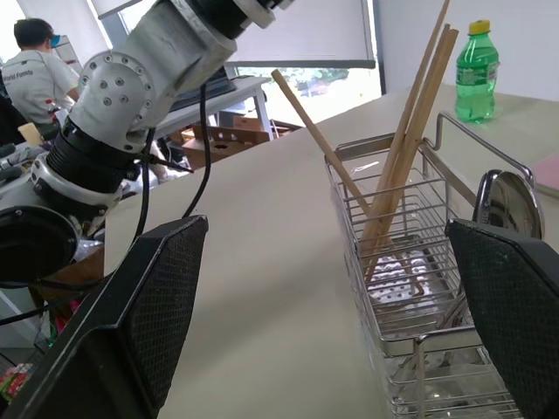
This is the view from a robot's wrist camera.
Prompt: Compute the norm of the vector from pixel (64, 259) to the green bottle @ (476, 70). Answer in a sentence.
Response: The estimated distance from the green bottle @ (476, 70) to pixel (64, 259) is 65.1 cm.

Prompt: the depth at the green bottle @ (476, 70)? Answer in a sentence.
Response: The z-distance from the camera to the green bottle @ (476, 70) is 57.5 cm.

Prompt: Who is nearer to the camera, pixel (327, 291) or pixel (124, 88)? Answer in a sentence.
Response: In this photo, of pixel (327, 291) and pixel (124, 88), the one closer to the camera is pixel (124, 88).

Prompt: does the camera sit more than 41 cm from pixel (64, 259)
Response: no

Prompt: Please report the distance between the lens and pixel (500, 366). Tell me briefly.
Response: The camera is separated from pixel (500, 366) by 7.6 cm.

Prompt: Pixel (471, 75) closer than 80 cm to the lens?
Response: yes

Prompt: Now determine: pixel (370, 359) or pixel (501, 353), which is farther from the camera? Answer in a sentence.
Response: Comparing pixel (370, 359) with pixel (501, 353), the object at greater depth is pixel (370, 359).

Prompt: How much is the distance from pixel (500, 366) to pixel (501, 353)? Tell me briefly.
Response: The 3D distance between pixel (500, 366) and pixel (501, 353) comes to 0.3 cm.

